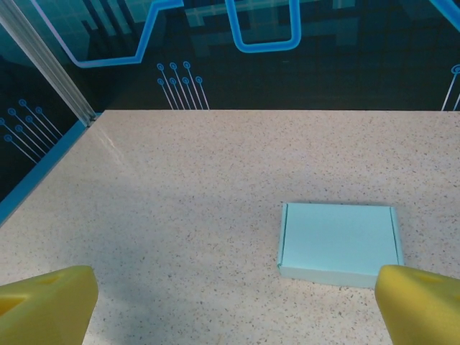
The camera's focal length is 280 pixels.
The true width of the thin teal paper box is 152 mm.
